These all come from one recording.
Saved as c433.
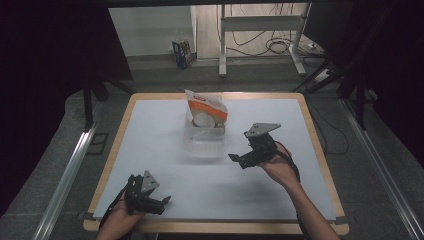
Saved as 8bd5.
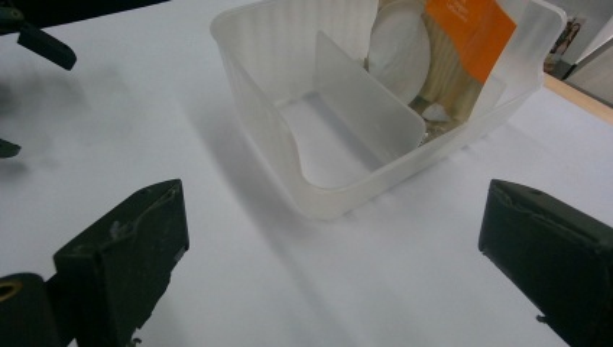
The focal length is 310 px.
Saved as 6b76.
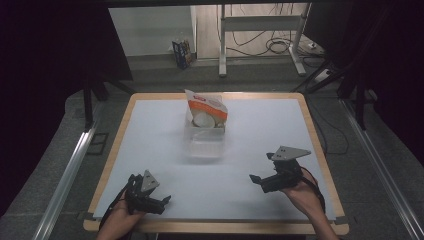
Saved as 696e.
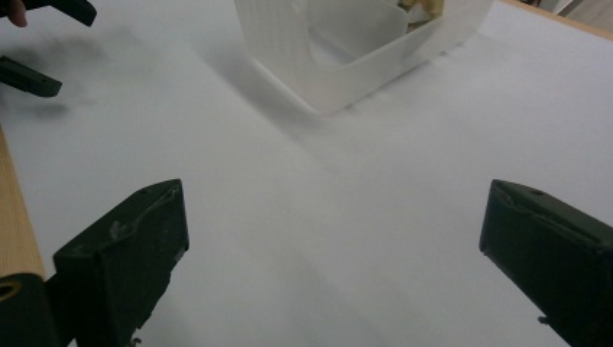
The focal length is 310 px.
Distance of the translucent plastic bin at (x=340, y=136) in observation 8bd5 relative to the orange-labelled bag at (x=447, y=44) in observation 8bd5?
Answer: Just about 10.8 cm.
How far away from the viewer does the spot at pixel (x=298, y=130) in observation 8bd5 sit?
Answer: Estimated at 27.4 cm.
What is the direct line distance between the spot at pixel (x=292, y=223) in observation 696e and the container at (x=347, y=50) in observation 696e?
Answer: It comes to 19.4 cm.
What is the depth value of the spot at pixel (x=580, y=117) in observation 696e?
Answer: Looks like 25.5 cm.
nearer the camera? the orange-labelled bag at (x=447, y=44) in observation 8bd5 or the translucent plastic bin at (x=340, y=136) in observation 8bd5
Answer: The orange-labelled bag is the nearer one.
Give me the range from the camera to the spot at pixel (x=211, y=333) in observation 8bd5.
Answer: About 18.1 cm from the camera.
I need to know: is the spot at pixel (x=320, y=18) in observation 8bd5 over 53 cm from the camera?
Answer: nope
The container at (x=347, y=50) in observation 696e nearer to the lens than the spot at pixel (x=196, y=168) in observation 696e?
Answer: nope
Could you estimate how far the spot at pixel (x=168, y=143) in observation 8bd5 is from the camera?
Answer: That's 26.4 cm.
